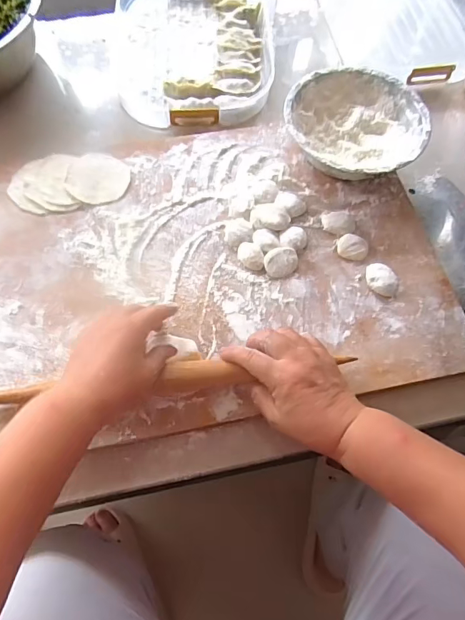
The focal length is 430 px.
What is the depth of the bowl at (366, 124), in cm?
52.5
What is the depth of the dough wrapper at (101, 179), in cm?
52.0
